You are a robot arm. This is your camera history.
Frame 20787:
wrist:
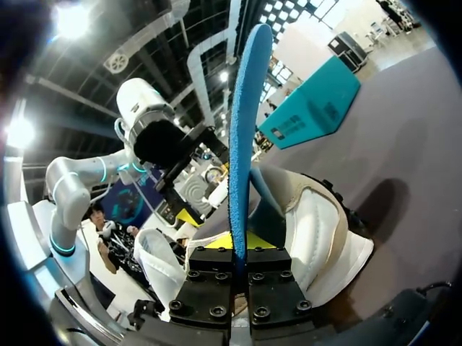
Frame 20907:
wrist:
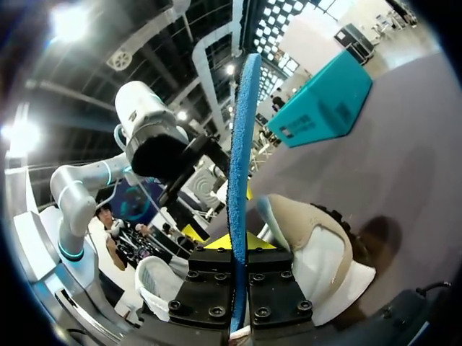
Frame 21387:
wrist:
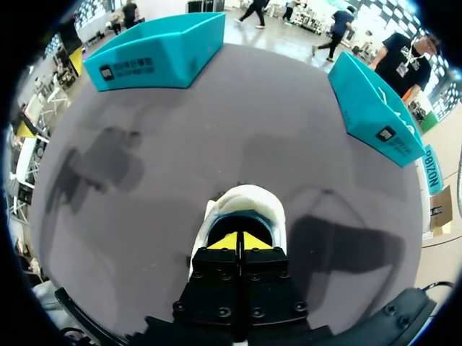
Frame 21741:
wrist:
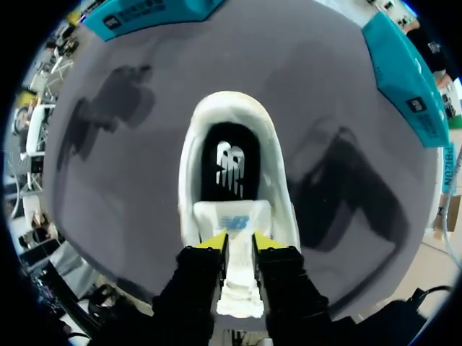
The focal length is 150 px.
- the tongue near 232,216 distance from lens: 11.3cm
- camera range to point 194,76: 18.6cm
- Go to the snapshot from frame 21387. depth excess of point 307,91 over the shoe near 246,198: 23.1cm
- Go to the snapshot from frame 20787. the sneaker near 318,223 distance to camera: 8.6cm
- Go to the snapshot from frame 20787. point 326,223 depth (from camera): 8.6cm
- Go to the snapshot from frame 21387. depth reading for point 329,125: 30.8cm
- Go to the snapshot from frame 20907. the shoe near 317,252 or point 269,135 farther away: point 269,135
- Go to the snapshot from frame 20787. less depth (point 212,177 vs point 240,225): point 240,225
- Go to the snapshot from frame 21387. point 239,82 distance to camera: 31.3cm
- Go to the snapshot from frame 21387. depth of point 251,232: 11.9cm
